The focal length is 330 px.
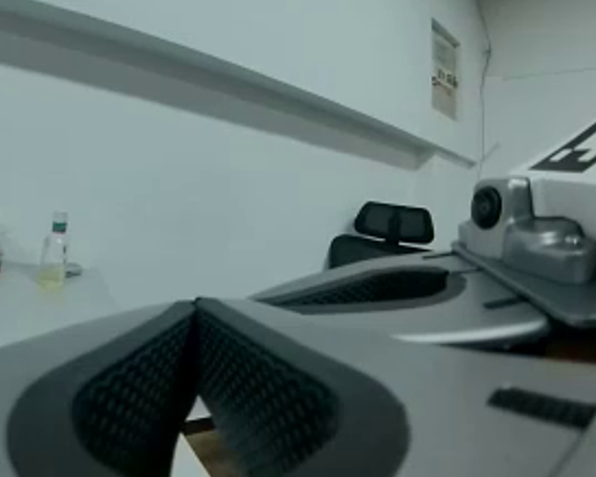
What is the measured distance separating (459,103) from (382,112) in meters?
0.999

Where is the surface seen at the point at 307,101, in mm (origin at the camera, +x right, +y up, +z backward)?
(59, 549, -1304)

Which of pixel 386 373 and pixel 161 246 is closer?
pixel 386 373

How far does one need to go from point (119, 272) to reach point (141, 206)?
0.230 metres

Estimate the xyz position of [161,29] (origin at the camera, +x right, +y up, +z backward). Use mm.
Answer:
(-361, 576, -740)

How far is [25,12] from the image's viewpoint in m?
0.540

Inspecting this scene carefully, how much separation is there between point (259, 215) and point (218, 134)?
37.0 cm

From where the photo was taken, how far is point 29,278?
71.3 cm

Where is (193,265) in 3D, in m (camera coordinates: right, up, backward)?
(-0.363, -0.108, -1.175)

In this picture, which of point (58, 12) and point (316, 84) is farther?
point (316, 84)

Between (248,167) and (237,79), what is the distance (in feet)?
1.097

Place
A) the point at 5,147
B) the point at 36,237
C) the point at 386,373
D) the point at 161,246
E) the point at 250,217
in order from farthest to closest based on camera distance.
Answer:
the point at 250,217 → the point at 161,246 → the point at 36,237 → the point at 5,147 → the point at 386,373

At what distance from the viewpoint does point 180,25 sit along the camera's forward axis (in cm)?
77.7

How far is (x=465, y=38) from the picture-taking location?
6.989 feet

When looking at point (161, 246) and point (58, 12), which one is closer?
point (58, 12)

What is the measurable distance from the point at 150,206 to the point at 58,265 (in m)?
0.365

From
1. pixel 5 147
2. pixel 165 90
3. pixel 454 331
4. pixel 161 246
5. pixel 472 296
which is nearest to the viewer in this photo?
pixel 454 331

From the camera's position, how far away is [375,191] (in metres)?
1.826

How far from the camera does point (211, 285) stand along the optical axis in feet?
4.099

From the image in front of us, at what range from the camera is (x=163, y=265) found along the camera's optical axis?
109.3 cm

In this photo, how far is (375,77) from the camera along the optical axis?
4.688 ft

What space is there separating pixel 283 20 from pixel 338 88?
0.361 meters

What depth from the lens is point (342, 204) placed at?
1.659m
